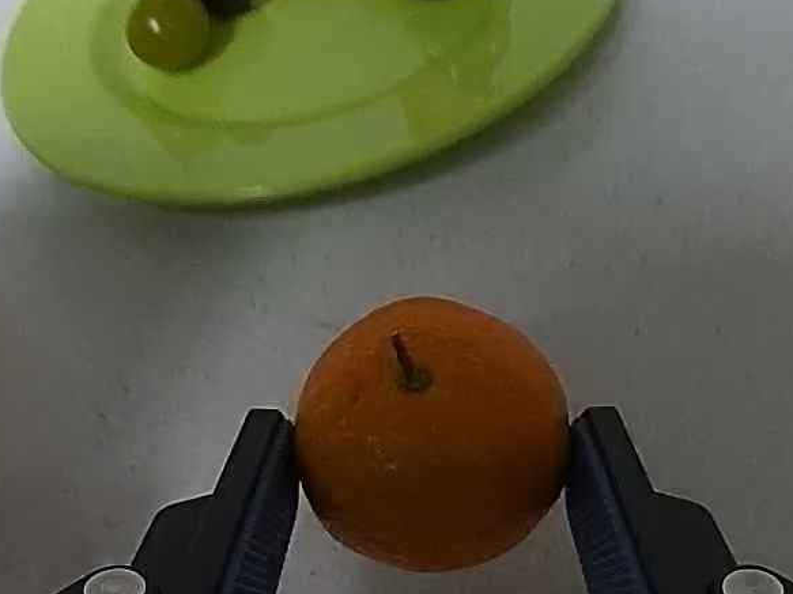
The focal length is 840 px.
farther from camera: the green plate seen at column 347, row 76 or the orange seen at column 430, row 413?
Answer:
The green plate is the more distant one.
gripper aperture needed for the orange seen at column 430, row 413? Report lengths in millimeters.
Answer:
Probably around 37 mm.
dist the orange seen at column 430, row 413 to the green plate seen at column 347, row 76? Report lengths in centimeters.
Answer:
roughly 16.6 cm
